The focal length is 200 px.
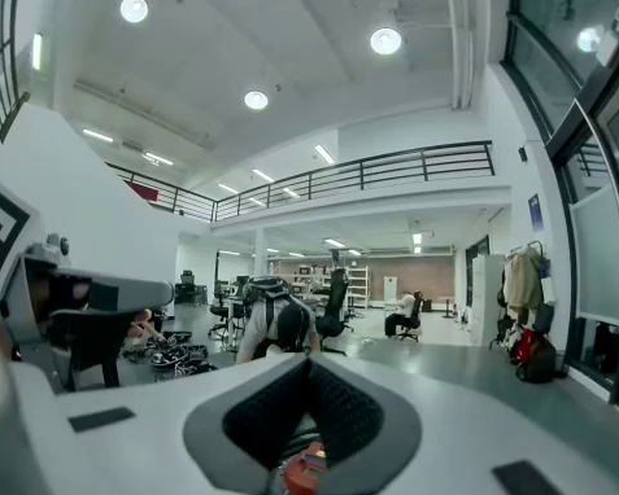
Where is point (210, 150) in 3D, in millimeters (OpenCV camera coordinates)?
(-3833, -3819, 6773)

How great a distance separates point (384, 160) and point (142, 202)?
5.113 m

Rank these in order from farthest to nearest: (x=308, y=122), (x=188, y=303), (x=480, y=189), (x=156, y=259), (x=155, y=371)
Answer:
(x=188, y=303)
(x=308, y=122)
(x=156, y=259)
(x=480, y=189)
(x=155, y=371)

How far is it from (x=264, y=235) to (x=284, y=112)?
11.590 ft

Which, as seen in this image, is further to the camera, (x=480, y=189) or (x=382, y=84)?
(x=382, y=84)

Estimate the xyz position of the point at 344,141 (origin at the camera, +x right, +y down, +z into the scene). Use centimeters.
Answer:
(88.2, -266.7, 458.1)

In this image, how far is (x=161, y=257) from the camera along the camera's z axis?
365.0 centimetres

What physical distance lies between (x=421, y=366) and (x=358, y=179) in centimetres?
367.9

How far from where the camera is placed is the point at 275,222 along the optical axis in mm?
4882

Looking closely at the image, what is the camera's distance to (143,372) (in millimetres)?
1430

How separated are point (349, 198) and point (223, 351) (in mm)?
3497

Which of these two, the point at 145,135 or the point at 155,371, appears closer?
the point at 155,371

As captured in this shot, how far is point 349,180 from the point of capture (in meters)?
4.259

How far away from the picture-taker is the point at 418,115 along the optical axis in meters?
3.656

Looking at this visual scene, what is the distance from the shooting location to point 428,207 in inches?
124.02

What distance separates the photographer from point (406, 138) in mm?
3732

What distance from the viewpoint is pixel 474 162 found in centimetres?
292.1
